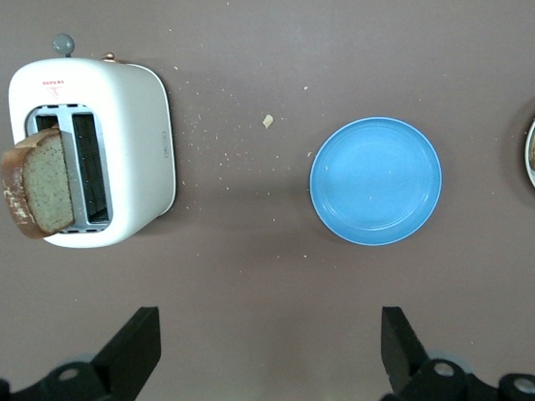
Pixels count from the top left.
Measured from the camera, the slice at pixel <35, 178> is 37.7cm away.
Along the gripper's pointing direction, the blue plate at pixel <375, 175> lies ahead of the fingertips by 42.3cm.
The end effector points straight at the slice at pixel <35, 178> after shifting 25.4cm left and 3.7cm up.
In the wrist camera view, aligning the jaws with the toaster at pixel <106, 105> takes a move of 20.1cm left and 11.5cm up.
